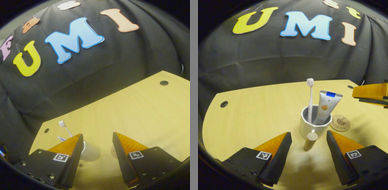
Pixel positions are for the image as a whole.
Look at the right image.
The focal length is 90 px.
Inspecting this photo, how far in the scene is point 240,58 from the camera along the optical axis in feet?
1.853

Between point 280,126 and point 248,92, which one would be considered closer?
point 280,126

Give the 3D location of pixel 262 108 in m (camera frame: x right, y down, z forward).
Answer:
(-0.150, 0.071, 0.393)

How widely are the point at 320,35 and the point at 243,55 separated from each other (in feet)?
2.416

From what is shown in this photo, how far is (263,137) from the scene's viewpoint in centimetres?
25.5

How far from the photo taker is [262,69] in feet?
2.253

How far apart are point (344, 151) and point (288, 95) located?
454mm

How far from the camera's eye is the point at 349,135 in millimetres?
247

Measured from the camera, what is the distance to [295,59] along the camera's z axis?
0.710 meters

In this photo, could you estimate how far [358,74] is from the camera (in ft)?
2.938

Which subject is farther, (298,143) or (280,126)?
(280,126)

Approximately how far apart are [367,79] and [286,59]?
1168 millimetres

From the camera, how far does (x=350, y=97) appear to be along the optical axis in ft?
1.647

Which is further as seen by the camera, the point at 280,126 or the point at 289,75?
the point at 289,75

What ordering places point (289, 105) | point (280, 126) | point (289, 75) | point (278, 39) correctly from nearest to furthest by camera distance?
point (280, 126), point (289, 105), point (278, 39), point (289, 75)

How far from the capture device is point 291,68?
74.6 cm

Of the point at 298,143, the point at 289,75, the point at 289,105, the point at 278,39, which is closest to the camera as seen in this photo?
the point at 298,143

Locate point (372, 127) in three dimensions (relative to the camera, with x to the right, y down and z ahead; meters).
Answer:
(0.398, 0.192, 0.253)

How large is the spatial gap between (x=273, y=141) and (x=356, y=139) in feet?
1.068

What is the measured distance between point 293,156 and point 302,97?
0.354 metres

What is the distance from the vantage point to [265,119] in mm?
334

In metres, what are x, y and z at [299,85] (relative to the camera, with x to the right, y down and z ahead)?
(0.047, -0.081, 0.623)

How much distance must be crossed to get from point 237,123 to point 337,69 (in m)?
1.053
